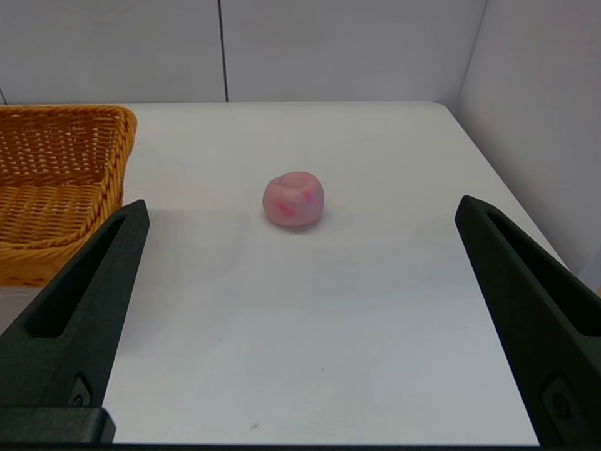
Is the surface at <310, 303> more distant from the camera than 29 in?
No
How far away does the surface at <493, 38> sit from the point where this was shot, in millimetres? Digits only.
575
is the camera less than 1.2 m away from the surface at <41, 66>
Yes
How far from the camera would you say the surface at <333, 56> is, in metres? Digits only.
0.63
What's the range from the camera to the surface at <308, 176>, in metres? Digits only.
0.42
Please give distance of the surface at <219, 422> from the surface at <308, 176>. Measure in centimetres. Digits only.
24
